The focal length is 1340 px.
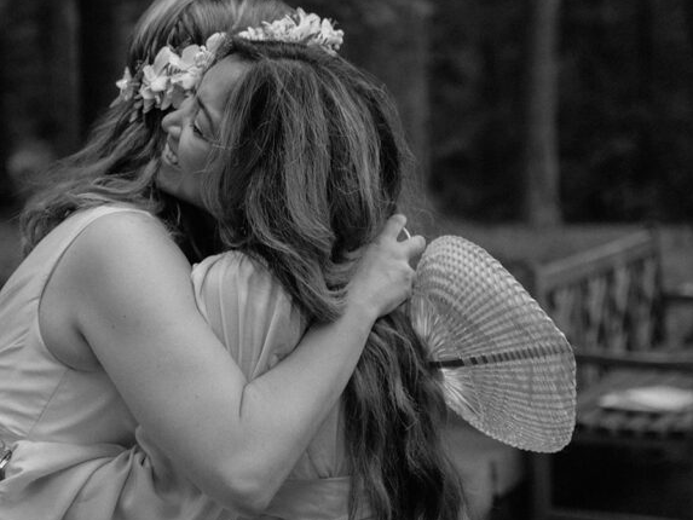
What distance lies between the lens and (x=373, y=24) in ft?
24.8

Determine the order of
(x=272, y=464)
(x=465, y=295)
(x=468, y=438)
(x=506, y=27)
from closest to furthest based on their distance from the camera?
(x=272, y=464), (x=465, y=295), (x=468, y=438), (x=506, y=27)

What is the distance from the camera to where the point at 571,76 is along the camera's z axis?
72.7 feet

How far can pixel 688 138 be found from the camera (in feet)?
68.1

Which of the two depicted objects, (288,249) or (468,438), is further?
(468,438)

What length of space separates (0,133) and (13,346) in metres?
19.3

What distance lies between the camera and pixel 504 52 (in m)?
23.5

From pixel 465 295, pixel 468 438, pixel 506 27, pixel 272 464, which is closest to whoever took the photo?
pixel 272 464

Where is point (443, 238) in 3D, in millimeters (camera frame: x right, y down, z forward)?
(151, -33, 2118)

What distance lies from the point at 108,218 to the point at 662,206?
765 inches

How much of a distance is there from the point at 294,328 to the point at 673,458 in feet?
13.2

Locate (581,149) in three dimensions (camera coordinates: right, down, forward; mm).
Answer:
(3713, -1762, 21574)

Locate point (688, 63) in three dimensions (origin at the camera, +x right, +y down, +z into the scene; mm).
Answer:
(5482, -3164, 21916)

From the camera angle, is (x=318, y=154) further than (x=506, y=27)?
No

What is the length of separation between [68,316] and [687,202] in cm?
1948

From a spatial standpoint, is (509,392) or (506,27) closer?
(509,392)

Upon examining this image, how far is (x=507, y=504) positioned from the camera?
18.3 ft

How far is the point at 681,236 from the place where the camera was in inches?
588

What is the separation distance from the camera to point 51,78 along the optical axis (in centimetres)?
1658

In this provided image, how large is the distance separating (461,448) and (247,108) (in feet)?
12.3

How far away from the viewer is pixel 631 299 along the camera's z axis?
7252mm

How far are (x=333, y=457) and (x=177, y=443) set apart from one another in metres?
0.35

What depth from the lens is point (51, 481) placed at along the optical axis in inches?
76.0
